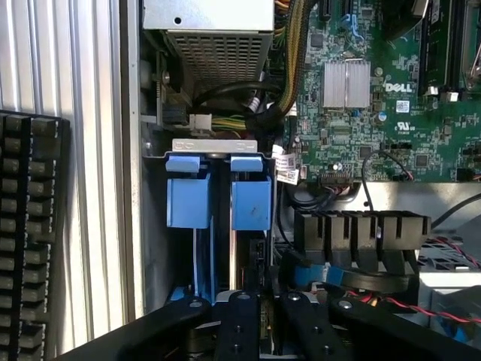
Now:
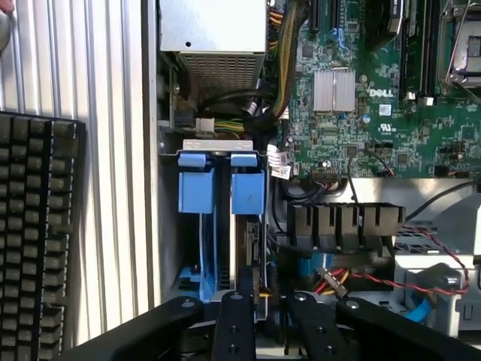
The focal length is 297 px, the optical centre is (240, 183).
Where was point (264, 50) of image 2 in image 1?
[271, 28]
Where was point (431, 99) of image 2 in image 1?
[455, 94]
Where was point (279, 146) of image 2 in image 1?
[285, 146]
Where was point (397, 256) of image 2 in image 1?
[421, 273]
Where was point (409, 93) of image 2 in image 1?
[431, 88]
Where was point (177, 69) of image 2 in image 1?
[167, 54]
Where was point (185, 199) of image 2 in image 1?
[175, 211]
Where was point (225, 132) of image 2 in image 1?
[224, 131]
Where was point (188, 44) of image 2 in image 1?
[177, 21]
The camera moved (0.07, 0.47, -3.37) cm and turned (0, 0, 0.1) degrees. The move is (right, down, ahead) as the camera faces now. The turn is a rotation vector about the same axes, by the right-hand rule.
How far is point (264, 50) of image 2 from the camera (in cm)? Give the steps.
Same point in image 1: (271, 28)
Lens distortion: small
With the camera's turn undone = (271, 28) rotated by (0, 0, -0.1) degrees = (271, 28)
Parallax in y = 28 − 50 = -22 px
Pixels from centre = 28 − 183 = -155 px
Depth = (focal length × move down − pixels from centre × move ahead) / parallax = (297 × 0.47 − (-155) × (-3.37)) / (-22) = (139.59 − 522.35) / (-22) = -382.76 / (-22) = 17.4 cm
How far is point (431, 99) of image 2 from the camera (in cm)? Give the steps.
Same point in image 1: (455, 94)
Lens distortion: small
With the camera's turn undone = (455, 94) rotated by (0, 0, -0.1) degrees = (455, 94)
Parallax in x = 455 − 431 = 24 px
Pixels from centre = 455 − 240 = 215 px
Depth = (focal length × move right − pixels from centre × move ahead) / parallax = (297 × 0.07 − 215 × (-3.37)) / 24 = (20.79 − (-724.55)) / 24 = 745.34 / 24 = 31.1 cm
